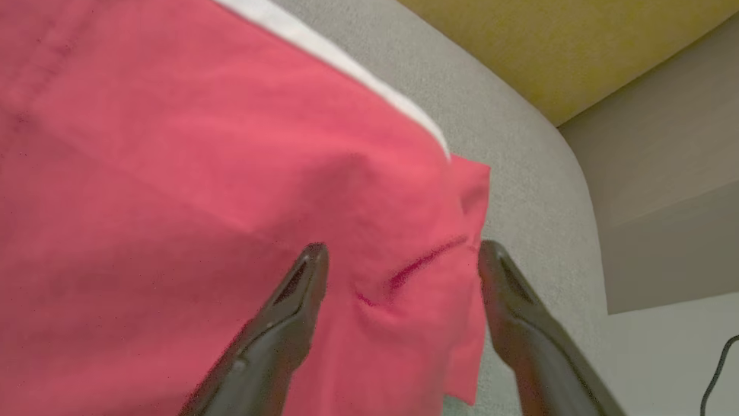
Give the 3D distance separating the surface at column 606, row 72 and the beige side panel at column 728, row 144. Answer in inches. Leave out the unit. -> 5.1
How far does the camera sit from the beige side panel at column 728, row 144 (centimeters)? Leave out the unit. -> 24.4
